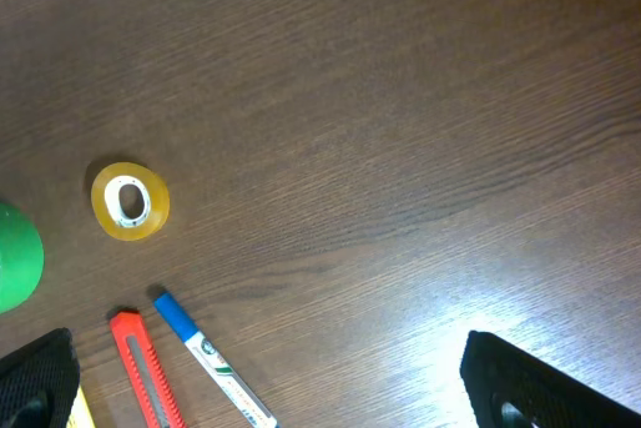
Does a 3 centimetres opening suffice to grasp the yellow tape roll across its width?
No.
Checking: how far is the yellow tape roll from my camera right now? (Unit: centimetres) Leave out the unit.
29.4
